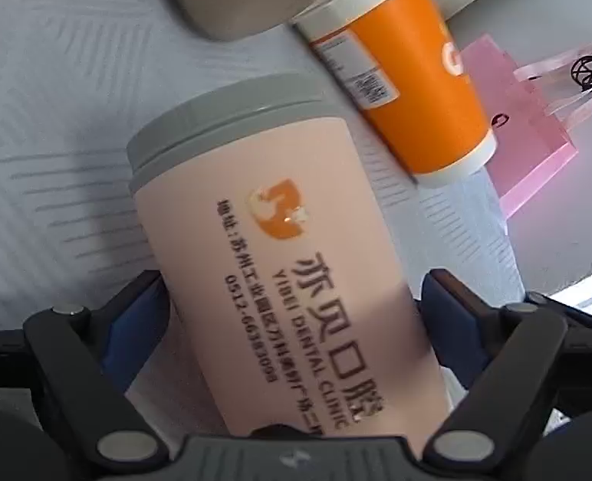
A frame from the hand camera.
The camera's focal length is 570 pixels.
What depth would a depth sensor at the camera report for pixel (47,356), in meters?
0.086 m
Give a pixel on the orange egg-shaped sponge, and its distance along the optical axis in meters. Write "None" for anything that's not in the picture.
None
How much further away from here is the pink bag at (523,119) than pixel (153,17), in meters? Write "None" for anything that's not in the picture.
0.688 m
